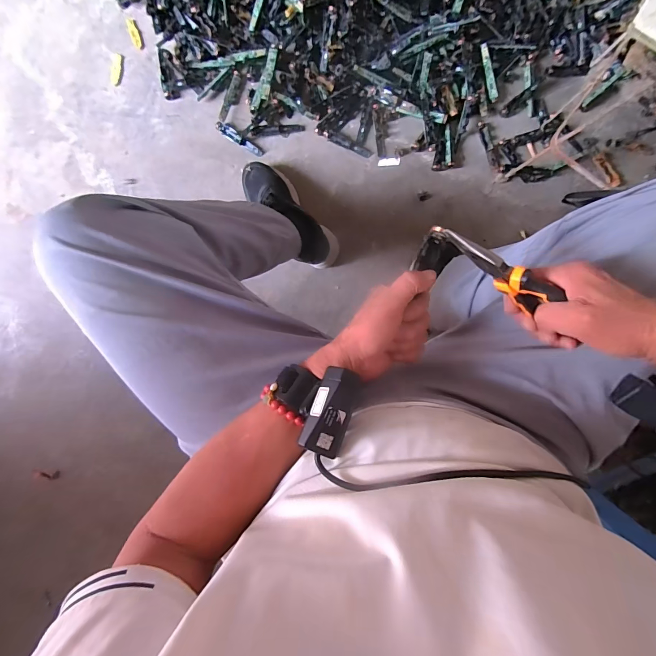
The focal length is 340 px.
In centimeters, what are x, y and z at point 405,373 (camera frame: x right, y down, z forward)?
(8.3, 4.9, 36.3)

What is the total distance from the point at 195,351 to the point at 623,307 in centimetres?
37.4

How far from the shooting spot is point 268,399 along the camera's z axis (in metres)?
0.303

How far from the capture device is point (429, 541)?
203 millimetres

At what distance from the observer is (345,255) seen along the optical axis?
0.786 meters

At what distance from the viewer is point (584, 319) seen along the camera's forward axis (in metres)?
0.262

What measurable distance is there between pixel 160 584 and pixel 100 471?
2.496 feet

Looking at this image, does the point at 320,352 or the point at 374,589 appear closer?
the point at 374,589

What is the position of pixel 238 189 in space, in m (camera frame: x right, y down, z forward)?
(-0.196, -0.305, 0.740)

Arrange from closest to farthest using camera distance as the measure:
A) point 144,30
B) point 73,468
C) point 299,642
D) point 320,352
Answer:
point 299,642 → point 320,352 → point 144,30 → point 73,468

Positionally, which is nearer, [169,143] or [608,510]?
[608,510]

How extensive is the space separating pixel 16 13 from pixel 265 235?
0.696 m

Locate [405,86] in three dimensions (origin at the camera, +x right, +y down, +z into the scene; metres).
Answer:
(0.159, -0.494, 0.686)

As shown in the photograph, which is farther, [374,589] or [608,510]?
[608,510]

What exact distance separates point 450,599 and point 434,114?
777 mm

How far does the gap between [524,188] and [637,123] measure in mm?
244

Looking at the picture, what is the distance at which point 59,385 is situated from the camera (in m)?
0.800

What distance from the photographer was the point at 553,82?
0.689m

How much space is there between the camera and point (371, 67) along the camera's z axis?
65.9 centimetres

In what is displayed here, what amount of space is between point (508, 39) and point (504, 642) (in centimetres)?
92.2

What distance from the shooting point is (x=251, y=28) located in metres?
0.656

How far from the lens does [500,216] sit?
721 millimetres

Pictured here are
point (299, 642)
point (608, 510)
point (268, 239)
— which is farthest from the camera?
point (608, 510)
